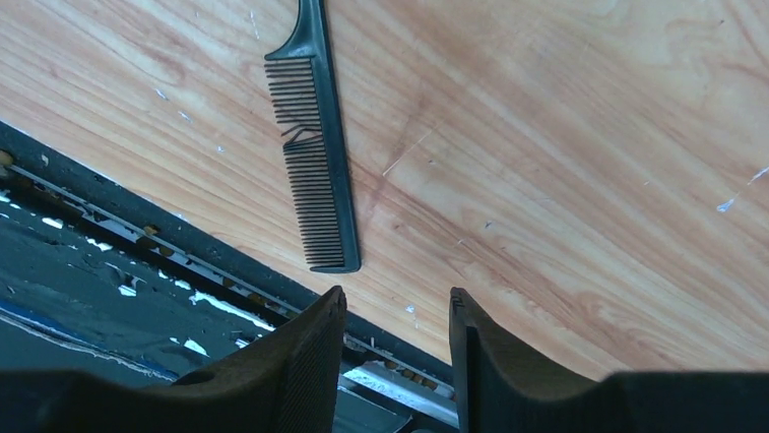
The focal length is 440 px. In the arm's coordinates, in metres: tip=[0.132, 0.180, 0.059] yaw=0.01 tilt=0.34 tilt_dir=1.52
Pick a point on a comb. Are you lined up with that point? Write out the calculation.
Comb: at (321, 173)
Where the gripper would land: (401, 228)
Error right in the picture: about -0.032 m
Error up in the picture: about 0.027 m
Picture right, in the arm's axes = (cos(yaw), sin(yaw)) = (cos(0.01), sin(0.01)) = (1.000, 0.010)
Picture up, in the arm's axes = (-sin(yaw), cos(yaw)) = (-0.010, 1.000)
Move = error right * picture right + error up * picture up = -0.032 * (1.000, 0.010) + 0.027 * (-0.010, 1.000) = (-0.032, 0.027) m
New position = tip + move = (0.132, 0.180) + (-0.032, 0.027) = (0.100, 0.207) m
Distance to move = sqrt((-0.032)^2 + 0.027^2) = 0.042 m
Lined up (within 0.02 m)? 0.042 >= 0.02, so no
